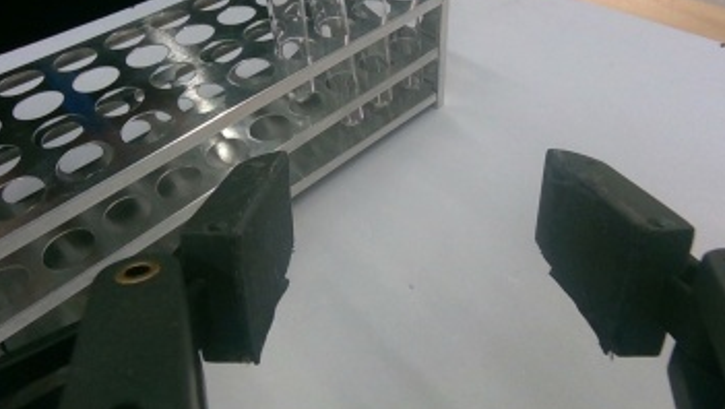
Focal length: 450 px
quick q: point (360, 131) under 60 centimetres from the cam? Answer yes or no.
yes

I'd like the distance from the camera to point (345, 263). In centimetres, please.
Point (345, 263) sits about 20.9 centimetres away.

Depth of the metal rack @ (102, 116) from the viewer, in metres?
Depth: 0.175 metres.

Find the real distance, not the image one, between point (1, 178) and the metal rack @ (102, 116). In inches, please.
Just about 1.5 inches.

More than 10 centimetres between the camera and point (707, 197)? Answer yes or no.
yes

